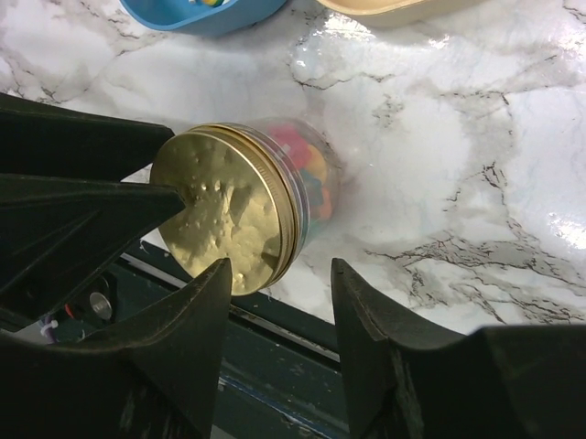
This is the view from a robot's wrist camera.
Given the gripper's current pointing direction, how far ahead of the fingertips is the jar? Report lengths in meters. Number only. Answer: 0.027
Given the gripper's current pointing direction, how far ahead of the fingertips is the blue tray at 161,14? Report lengths in meters. Number only. Answer: 0.141
Given the gripper's current pointing direction, how far ahead of the fingertips is the gold lid at 236,217? Report lengths in meters. Number only. Answer: 0.024
Operator check: the blue tray left or right of TCP? Answer: left
hand lined up w/ the gold lid at 236,217 to within 0.0085 meters? Answer: No
how much do we shift the wrist sideways to center the fingers on the jar
Report lengths in meters. Answer: left: 0.009
